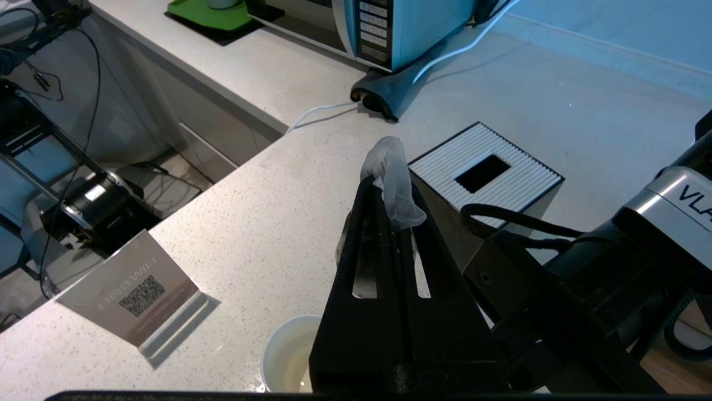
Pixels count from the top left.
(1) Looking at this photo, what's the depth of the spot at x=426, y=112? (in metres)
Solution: 0.728
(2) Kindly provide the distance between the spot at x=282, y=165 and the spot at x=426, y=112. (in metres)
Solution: 0.307
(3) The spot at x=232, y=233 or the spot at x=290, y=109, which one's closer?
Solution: spot at x=232, y=233
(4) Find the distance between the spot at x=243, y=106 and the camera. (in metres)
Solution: 0.809
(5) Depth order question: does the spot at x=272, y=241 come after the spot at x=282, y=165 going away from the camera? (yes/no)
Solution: No.
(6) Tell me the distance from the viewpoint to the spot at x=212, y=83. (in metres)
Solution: 0.855
